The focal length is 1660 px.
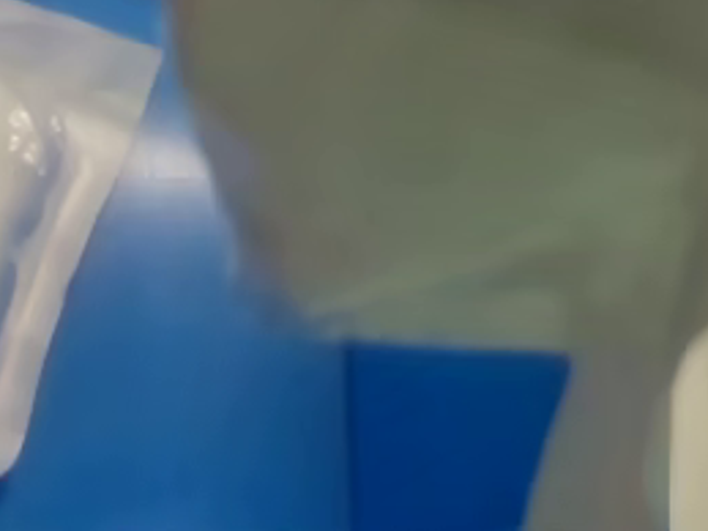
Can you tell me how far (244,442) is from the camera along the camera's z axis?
31.2 cm

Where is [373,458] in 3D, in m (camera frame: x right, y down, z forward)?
(0.004, 0.034, 0.301)

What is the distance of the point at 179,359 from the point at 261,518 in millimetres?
32

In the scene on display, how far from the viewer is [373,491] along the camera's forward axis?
0.30 meters

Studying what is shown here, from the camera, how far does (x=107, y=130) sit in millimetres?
311

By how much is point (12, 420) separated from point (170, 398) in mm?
29

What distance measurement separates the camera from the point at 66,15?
0.32 metres

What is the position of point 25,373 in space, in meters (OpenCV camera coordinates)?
(-0.056, 0.018, 0.294)

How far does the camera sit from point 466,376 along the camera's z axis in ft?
0.82

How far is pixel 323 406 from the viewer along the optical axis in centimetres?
31.7

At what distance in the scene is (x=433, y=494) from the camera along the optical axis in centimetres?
26.7

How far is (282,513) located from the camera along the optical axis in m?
0.31

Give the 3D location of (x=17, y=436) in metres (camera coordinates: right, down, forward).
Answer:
(-0.057, 0.029, 0.296)

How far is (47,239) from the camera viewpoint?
0.29 meters
